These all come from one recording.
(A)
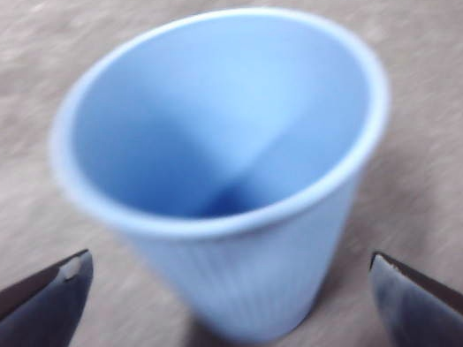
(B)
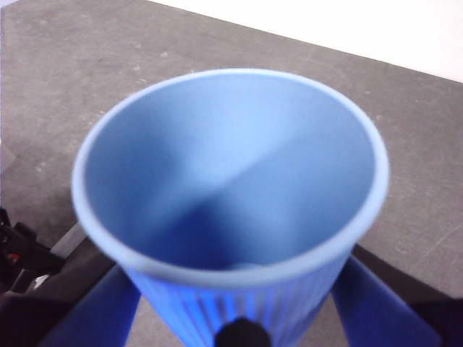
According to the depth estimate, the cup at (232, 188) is 135 mm from the camera.
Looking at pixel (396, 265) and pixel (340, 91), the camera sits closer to pixel (396, 265).
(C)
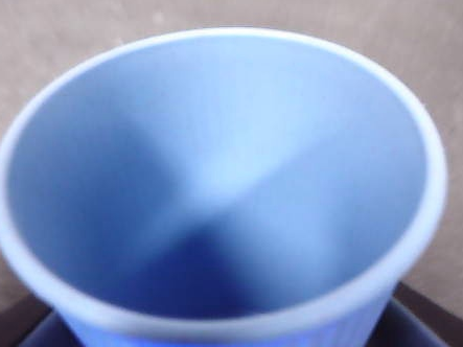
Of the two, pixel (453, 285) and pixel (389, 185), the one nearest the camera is pixel (389, 185).
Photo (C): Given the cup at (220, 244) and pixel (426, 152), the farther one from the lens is the cup at (220, 244).
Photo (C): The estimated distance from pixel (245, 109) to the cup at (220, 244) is 44 mm.
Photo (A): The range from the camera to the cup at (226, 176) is 173 mm.
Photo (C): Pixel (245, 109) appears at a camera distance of 119 mm.
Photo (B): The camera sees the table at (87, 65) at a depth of 609 mm.
